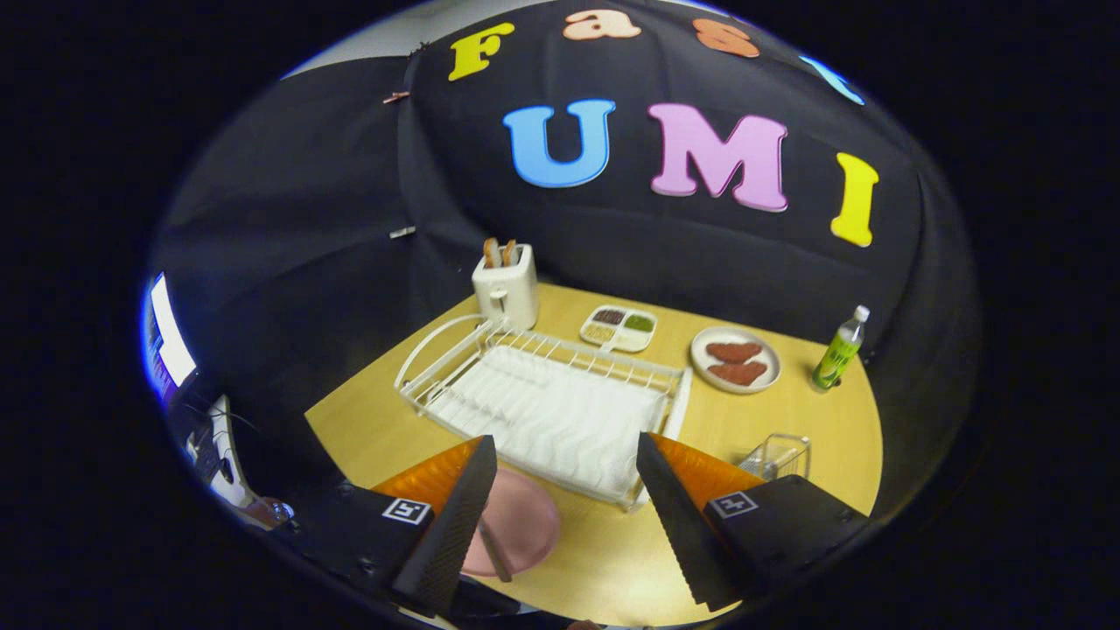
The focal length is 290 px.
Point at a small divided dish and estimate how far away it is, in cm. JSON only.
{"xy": [619, 328], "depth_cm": 62.4}
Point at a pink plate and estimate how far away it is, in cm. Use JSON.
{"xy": [523, 522], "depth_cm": 26.1}
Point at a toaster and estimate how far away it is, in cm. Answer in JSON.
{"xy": [506, 284], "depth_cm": 56.2}
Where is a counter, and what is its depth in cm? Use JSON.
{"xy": [787, 411], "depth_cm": 38.8}
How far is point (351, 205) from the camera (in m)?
0.619
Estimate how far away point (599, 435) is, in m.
0.390
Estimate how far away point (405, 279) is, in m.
0.893
